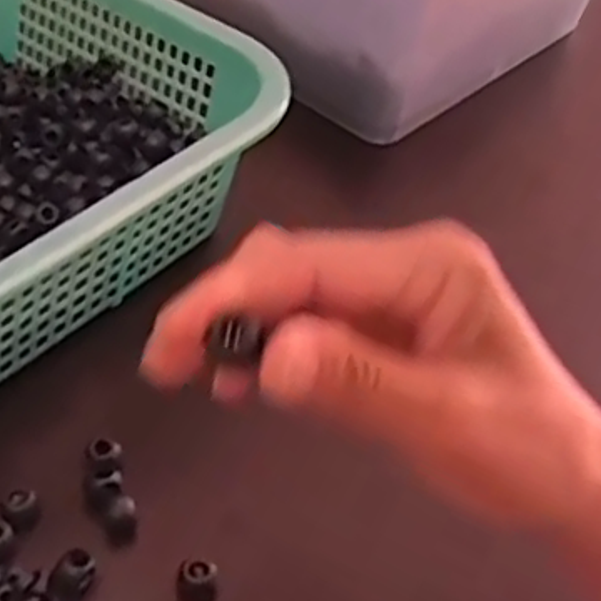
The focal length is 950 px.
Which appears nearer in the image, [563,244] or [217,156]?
[217,156]

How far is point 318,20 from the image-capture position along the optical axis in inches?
22.39

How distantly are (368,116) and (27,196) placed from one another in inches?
8.79

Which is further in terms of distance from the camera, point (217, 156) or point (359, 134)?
point (359, 134)

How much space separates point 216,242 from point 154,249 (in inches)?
3.00

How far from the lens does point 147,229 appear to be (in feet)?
1.51

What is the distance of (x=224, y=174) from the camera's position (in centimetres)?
47.9

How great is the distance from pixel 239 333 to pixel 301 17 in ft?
1.25

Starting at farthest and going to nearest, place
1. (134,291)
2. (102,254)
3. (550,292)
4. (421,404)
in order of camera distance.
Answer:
1. (550,292)
2. (134,291)
3. (102,254)
4. (421,404)

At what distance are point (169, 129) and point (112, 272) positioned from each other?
111 millimetres

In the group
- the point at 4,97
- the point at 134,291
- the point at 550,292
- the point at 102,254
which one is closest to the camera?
the point at 102,254

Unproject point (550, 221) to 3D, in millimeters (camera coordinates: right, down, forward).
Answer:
(161, -52, 617)

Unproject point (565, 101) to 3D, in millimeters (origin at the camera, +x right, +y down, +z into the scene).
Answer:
(181, -137, 647)

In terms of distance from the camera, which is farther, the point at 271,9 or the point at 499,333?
the point at 271,9

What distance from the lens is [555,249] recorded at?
60.6 cm

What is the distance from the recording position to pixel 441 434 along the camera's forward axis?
0.25 meters

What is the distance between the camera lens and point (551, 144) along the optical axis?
0.63 metres

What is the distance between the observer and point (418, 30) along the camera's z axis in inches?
21.45

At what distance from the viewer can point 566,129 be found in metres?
0.64

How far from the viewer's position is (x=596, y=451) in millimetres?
285

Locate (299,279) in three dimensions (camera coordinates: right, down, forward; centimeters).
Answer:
(0.0, -0.6, 25.4)

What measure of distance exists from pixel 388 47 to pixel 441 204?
11.9cm

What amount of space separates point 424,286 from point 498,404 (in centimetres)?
3.6
